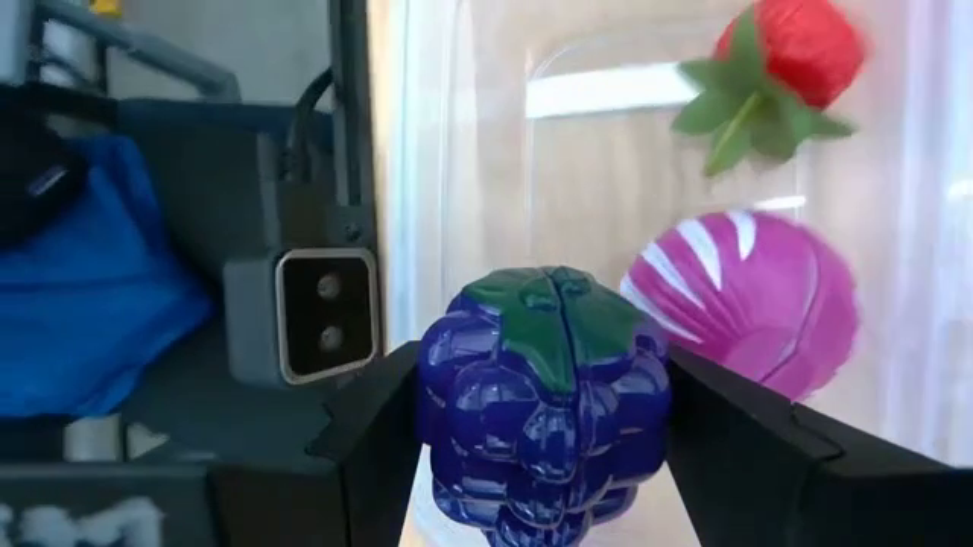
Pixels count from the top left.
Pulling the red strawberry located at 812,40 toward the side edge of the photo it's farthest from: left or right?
left
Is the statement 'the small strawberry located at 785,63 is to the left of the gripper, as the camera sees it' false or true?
false
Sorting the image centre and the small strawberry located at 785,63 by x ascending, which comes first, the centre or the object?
the centre
